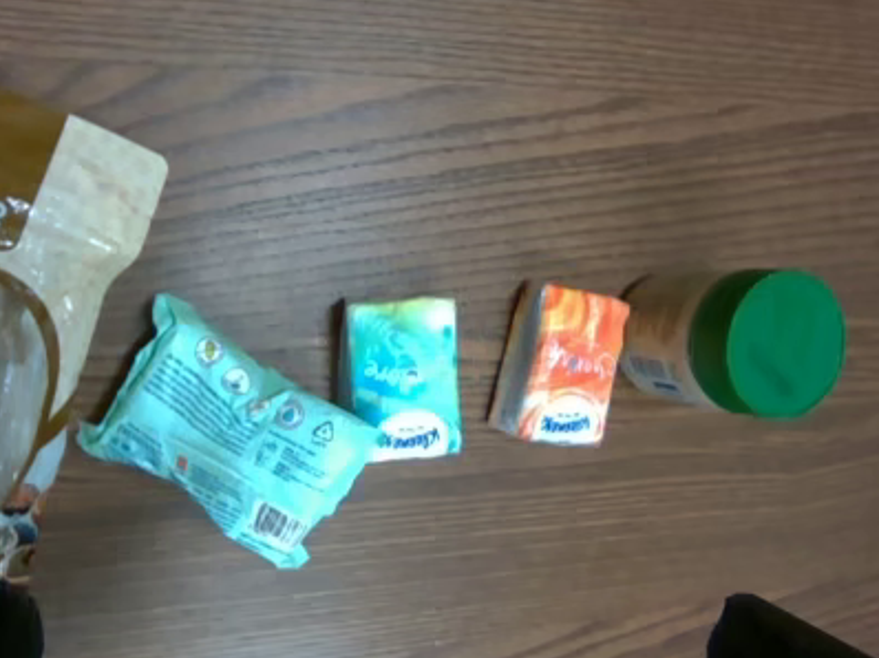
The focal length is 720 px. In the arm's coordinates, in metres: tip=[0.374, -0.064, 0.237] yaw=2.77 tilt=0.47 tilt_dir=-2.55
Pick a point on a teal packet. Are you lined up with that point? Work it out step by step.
Teal packet: at (215, 422)
Where the gripper would land: (219, 410)
Error right in the image ≈ -0.001 m
Error up in the image ≈ -0.006 m
Image right, in the arm's axes = (cos(yaw), sin(yaw)) = (cos(2.77), sin(2.77)) = (-0.932, 0.363)
Image up, in the arm's axes = (-sin(yaw), cos(yaw)) = (-0.363, -0.932)
Move = error right × image right + error up × image up = -0.001 × (-0.932, 0.363) + (-0.006) × (-0.363, -0.932) = (0.003, 0.005) m
Goal = tip + move = (0.374, -0.064) + (0.003, 0.005) = (0.377, -0.059) m
Length of the move = √(0.003² + 0.005²) = 0.006 m
Lined up (within 0.02 m)? 0.006 < 0.02, so yes
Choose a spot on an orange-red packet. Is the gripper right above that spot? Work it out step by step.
Orange-red packet: at (568, 323)
Where the gripper would land: (219, 410)
Error right in the image ≈ 0.163 m
Error up in the image ≈ 0.038 m
Image right, in the arm's axes = (cos(yaw), sin(yaw)) = (cos(2.77), sin(2.77)) = (-0.932, 0.363)
Image up, in the arm's axes = (-sin(yaw), cos(yaw)) = (-0.363, -0.932)
Move = error right × image right + error up × image up = 0.163 × (-0.932, 0.363) + 0.038 × (-0.363, -0.932) = (-0.166, 0.024) m
Goal = tip + move = (0.374, -0.064) + (-0.166, 0.024) = (0.208, -0.040) m
Length of the move = √((-0.166)² + 0.024²) = 0.168 m
Lined up (within 0.02 m)? 0.168 ≥ 0.02, so no
